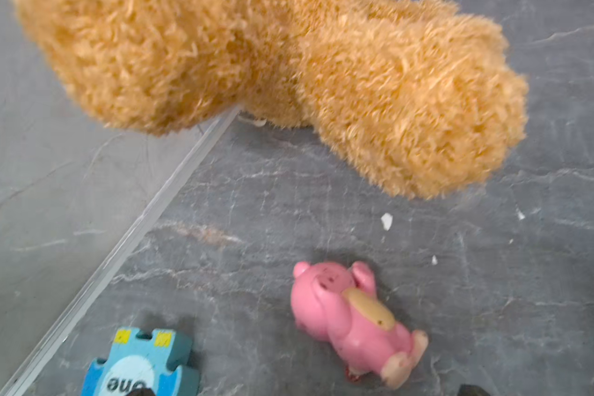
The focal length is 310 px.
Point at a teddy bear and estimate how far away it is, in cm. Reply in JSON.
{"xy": [162, 44], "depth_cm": 9.8}
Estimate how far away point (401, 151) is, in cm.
12.9
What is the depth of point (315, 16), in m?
0.181
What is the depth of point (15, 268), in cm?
21.6
